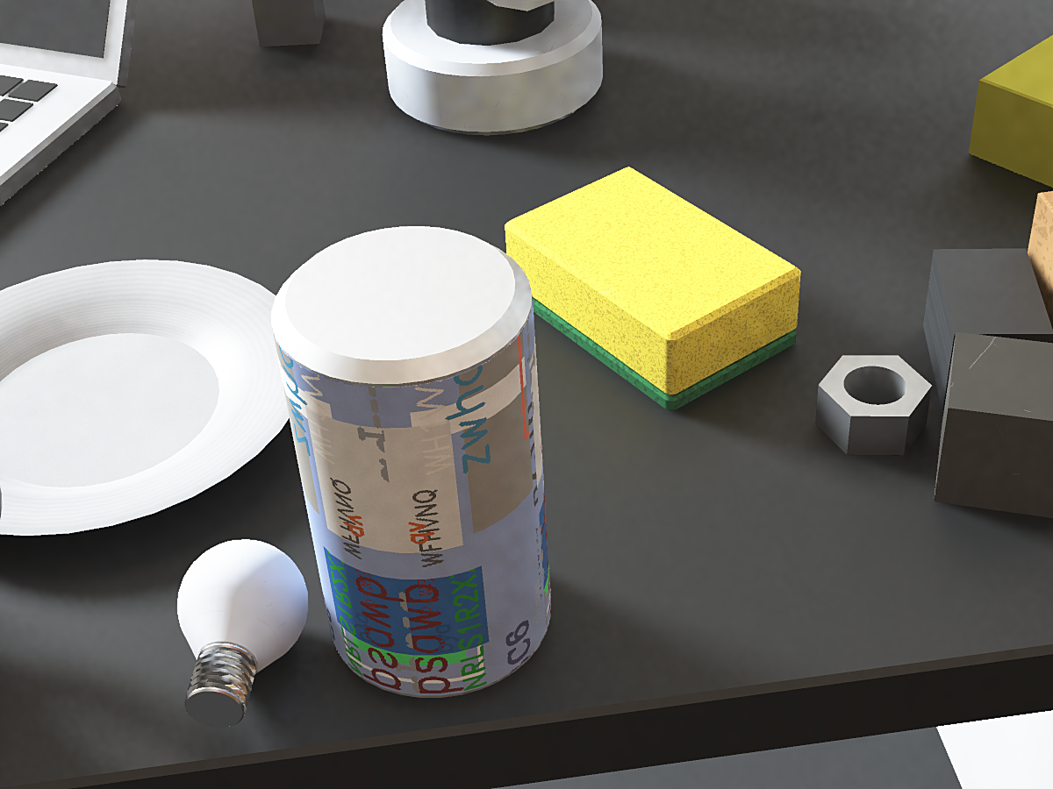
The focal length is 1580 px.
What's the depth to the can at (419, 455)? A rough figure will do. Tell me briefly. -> The depth of the can at (419, 455) is 39 centimetres.
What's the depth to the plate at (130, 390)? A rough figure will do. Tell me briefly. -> The depth of the plate at (130, 390) is 56 centimetres.
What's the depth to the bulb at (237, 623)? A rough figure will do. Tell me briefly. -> The depth of the bulb at (237, 623) is 44 centimetres.
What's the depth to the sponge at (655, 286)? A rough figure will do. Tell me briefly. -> The depth of the sponge at (655, 286) is 54 centimetres.
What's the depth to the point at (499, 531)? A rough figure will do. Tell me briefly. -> The depth of the point at (499, 531) is 41 centimetres.
